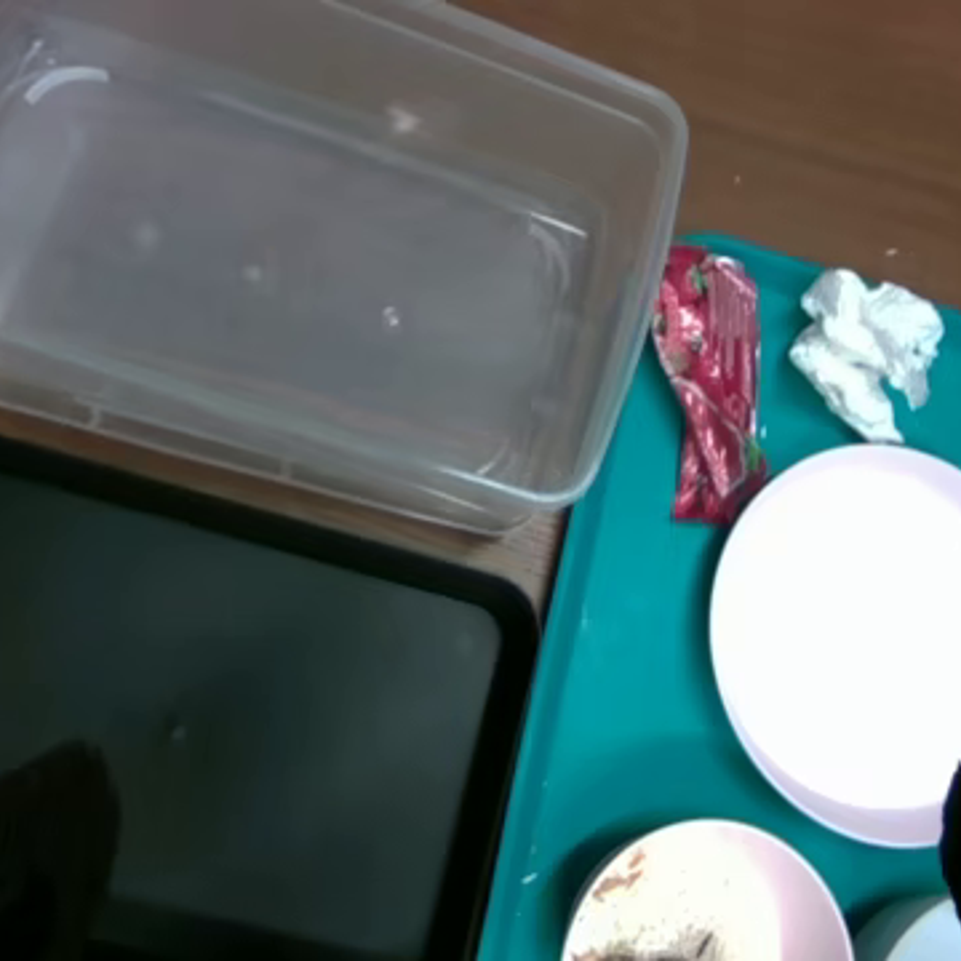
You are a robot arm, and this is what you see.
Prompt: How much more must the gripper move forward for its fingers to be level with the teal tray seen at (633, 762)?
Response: About 227 mm, forward only.

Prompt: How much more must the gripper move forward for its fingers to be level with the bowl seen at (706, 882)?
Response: About 190 mm, forward only.

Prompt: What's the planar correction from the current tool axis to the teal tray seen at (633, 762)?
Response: To line the gripper up with the teal tray seen at (633, 762) in its own frame, it should move 46 mm right and 214 mm down.

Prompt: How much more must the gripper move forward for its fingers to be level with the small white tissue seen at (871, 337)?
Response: About 344 mm, forward only.

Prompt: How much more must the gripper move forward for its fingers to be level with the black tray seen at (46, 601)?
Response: About 234 mm, forward only.

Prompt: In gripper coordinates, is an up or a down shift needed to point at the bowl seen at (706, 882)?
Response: For pointing at the bowl seen at (706, 882), the required vertical shift in the gripper's frame is down.

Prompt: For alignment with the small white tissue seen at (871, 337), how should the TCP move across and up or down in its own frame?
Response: It's 167 mm right and 51 mm down in the gripper's frame.

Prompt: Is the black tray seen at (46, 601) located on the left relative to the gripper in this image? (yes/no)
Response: Yes

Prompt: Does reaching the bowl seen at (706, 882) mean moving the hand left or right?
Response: Right.

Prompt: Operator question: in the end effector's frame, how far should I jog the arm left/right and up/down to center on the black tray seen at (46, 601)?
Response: To center the black tray seen at (46, 601) on the tool axis, the gripper moves 206 mm left and 134 mm down.

